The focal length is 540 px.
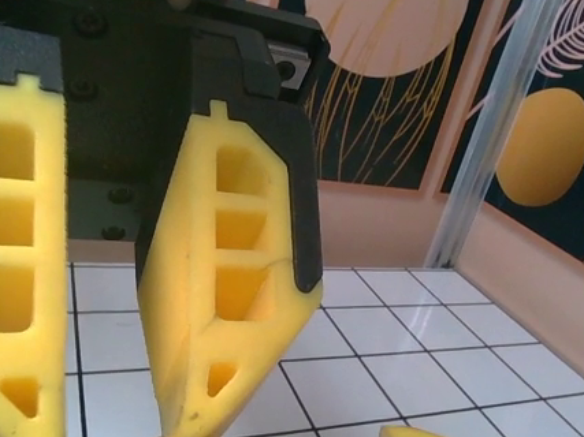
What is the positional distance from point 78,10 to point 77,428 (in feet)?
1.336

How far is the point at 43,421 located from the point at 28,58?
62 millimetres

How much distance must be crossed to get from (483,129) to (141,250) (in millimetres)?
839

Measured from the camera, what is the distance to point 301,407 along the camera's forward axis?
0.512m

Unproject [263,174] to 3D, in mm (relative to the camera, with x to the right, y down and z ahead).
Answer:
(-6, -9, 108)

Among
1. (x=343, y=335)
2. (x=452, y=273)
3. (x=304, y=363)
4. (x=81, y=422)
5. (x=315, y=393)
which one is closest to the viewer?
(x=81, y=422)

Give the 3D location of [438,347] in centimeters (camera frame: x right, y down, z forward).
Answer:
(18.4, 16.3, 67.0)

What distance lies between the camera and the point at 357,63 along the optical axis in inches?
30.52

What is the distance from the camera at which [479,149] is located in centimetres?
89.5

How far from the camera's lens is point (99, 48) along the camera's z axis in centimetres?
11.2

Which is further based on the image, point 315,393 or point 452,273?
point 452,273

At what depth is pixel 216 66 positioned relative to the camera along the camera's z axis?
11.3 centimetres

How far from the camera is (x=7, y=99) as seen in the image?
89mm

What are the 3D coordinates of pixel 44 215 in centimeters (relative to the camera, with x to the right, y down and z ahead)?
(-3.9, -0.1, 8.5)

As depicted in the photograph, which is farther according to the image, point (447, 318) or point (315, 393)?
point (447, 318)

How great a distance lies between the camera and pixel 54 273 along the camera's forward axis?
83 mm

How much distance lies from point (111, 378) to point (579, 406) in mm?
526

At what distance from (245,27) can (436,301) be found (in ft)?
2.346

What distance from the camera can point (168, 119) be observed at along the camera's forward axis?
0.393ft

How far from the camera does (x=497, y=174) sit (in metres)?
0.899

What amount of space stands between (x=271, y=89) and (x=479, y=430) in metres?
0.525

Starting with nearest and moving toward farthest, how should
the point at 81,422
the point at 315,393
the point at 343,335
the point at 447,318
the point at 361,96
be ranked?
the point at 81,422 → the point at 315,393 → the point at 343,335 → the point at 447,318 → the point at 361,96

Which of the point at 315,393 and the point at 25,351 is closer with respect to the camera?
the point at 25,351
